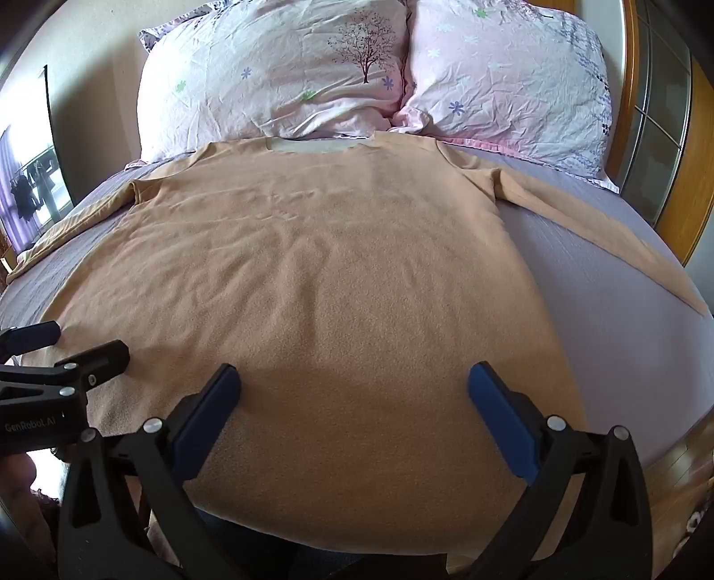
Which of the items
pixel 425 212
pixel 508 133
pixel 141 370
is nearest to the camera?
pixel 141 370

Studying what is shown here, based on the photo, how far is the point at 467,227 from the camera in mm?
212

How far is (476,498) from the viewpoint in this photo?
3.11 inches

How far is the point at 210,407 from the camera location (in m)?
0.082

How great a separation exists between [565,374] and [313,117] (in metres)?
0.471

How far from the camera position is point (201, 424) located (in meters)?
0.073

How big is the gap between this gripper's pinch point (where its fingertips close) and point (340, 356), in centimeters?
1.0

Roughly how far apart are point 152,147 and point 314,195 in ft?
1.550

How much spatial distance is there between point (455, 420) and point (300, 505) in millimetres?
74

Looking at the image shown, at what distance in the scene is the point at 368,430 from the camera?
10.4cm

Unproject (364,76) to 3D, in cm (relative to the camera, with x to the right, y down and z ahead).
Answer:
(1.5, -36.0, 35.6)

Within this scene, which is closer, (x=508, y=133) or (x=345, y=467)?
(x=345, y=467)

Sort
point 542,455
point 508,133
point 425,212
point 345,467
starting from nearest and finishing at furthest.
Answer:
point 542,455
point 345,467
point 425,212
point 508,133

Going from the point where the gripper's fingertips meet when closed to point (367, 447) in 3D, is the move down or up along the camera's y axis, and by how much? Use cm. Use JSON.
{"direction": "down", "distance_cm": 2.7}

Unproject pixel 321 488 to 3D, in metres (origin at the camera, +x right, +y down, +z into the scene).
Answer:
(-0.013, 0.076, 0.086)

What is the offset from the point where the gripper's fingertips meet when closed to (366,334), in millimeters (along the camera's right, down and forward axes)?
(4, -15, 10)

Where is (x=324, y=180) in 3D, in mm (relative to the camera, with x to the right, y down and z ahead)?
(-34, -117, 273)

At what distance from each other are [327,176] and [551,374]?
27.5 centimetres

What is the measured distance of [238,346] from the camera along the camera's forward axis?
131mm

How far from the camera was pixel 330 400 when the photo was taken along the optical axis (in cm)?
11.3

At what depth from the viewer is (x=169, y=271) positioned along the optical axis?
0.567 feet

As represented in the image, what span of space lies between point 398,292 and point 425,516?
119 millimetres

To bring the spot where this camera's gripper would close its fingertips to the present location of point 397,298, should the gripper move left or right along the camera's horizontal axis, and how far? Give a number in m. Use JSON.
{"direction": "right", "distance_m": 0.023}

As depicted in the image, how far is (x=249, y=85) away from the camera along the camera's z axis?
0.335m

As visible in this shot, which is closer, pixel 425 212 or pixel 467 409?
pixel 467 409

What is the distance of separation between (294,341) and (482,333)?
100 mm

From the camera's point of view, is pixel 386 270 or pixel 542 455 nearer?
pixel 542 455
